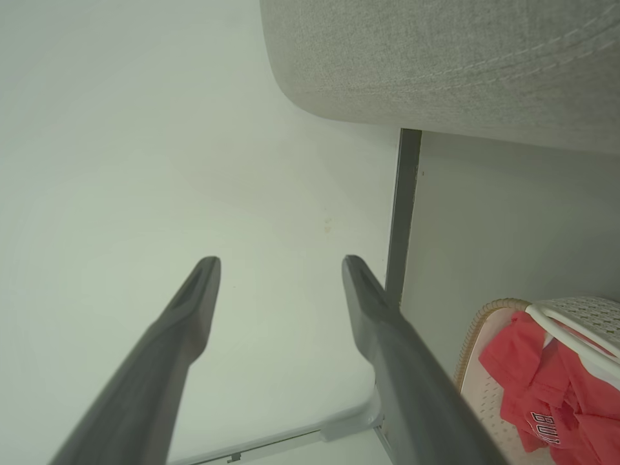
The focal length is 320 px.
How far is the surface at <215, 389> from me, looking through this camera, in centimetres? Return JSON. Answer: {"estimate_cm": 77.9}
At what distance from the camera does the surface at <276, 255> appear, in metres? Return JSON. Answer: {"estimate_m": 0.690}
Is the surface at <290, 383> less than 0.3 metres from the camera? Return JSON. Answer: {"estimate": false}
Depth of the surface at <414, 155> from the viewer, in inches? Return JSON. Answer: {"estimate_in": 27.4}
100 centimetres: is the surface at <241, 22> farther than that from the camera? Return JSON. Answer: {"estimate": false}
